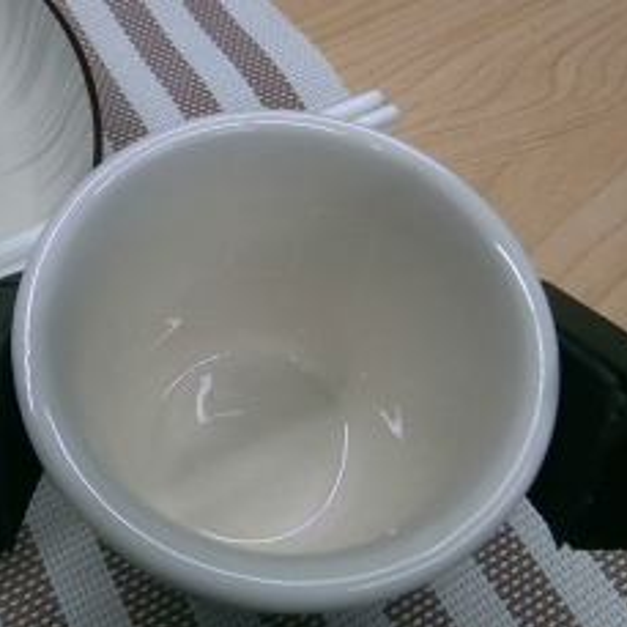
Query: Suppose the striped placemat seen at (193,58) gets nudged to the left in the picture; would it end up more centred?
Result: no
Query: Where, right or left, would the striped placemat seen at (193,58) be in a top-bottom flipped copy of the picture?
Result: left
